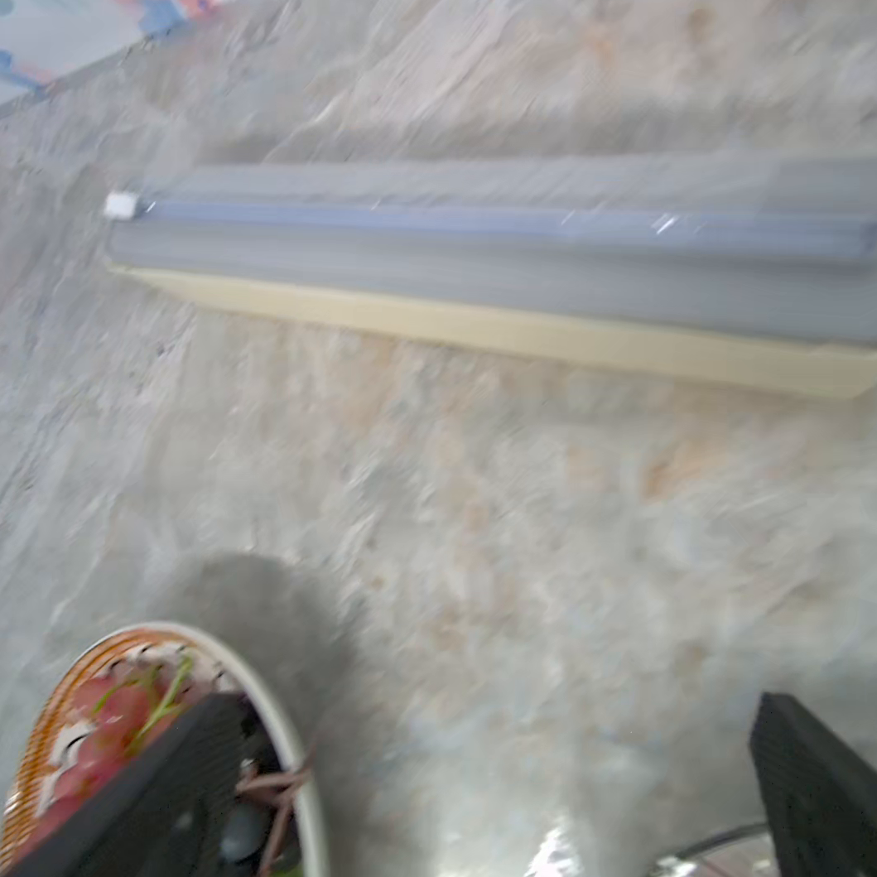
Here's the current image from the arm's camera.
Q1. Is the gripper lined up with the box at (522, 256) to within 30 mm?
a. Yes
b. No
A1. b

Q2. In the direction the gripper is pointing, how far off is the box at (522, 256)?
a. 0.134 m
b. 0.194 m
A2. a

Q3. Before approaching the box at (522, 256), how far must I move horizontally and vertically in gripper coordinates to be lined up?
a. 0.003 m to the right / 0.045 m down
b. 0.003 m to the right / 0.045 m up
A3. b

